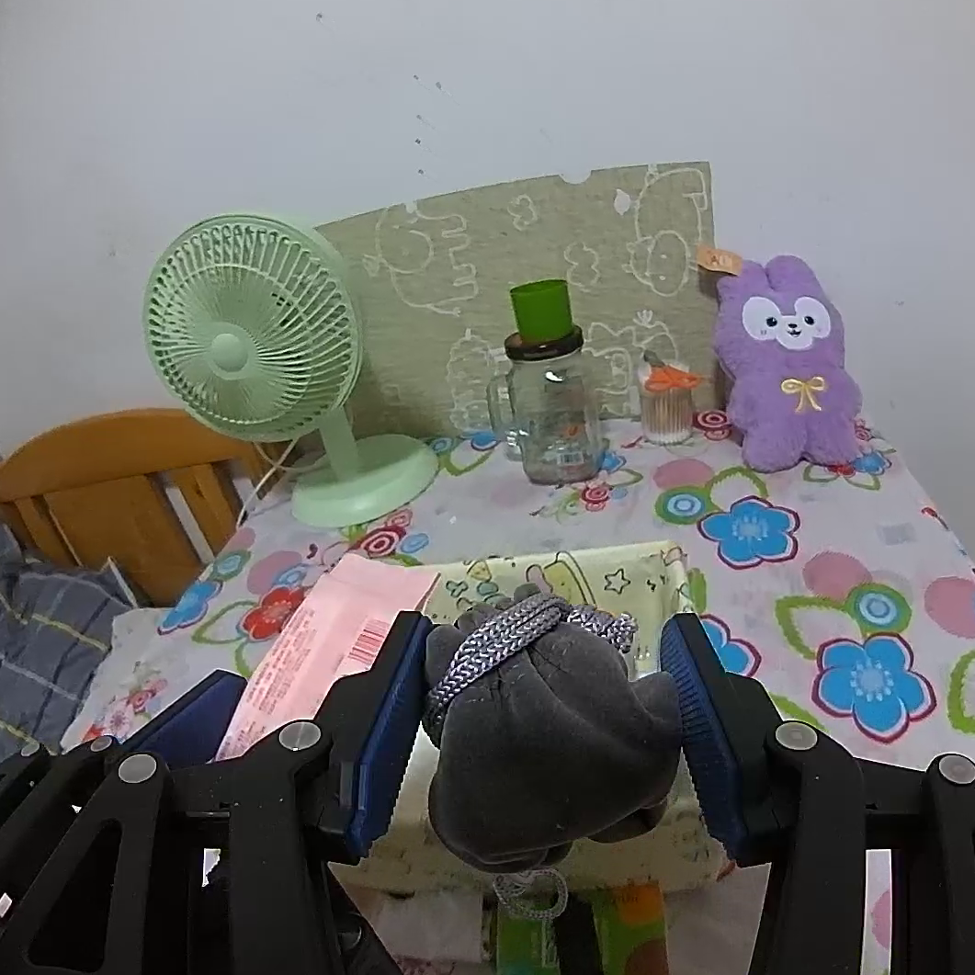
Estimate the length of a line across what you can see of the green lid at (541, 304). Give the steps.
Actual span ≈ 5.4 cm
Edge pixels: (537, 281), (548, 342)
Span in the image = sqrt((548 - 537)^2 + (342 - 281)^2) = 62 px
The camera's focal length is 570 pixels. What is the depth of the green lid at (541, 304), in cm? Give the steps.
Depth = focal length * actual span / span in the image = 570 * 5.4 / 62 = 49.6 cm
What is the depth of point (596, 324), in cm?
60.0
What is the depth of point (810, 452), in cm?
48.9
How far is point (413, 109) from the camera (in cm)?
48.8
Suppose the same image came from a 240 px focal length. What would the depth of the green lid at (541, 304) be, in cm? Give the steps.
Depth = focal length * actual span / span in the image = 240 * 5.4 / 62 = 20.9 cm
